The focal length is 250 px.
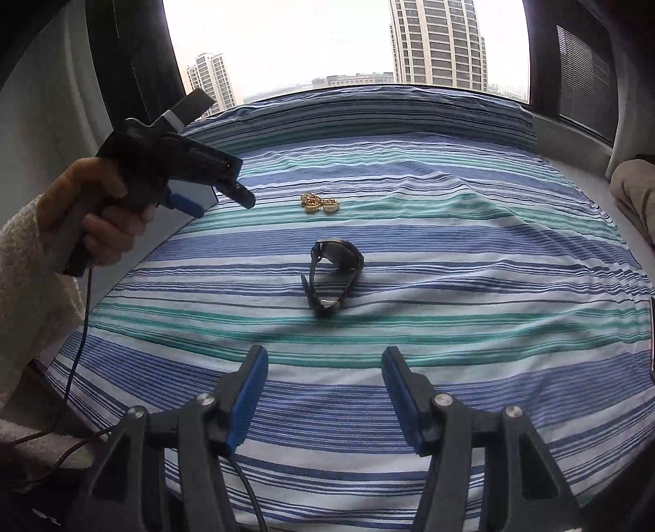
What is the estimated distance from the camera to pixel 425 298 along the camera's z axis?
0.717 feet

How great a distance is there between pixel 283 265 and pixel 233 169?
0.399 feet

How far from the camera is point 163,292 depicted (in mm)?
288

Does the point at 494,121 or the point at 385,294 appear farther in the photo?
the point at 494,121

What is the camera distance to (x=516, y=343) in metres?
0.168

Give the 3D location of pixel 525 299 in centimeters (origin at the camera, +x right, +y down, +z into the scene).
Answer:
(20.3, 1.7, 19.4)

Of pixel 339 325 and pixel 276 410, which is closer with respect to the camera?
pixel 276 410

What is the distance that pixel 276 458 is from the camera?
146mm

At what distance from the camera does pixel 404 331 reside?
0.664 ft

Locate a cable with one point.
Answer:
[81, 346]

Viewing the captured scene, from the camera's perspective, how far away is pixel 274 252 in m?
0.300

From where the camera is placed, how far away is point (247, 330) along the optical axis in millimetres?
228

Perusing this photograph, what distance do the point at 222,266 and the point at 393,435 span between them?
267 mm

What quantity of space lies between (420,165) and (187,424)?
48.0cm

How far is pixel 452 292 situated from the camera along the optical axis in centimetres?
21.7

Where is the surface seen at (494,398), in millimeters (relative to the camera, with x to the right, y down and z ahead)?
(129, 88, 145)

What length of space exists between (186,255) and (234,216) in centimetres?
10.3

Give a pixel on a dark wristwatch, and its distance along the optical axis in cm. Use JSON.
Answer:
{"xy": [333, 273], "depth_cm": 26.1}
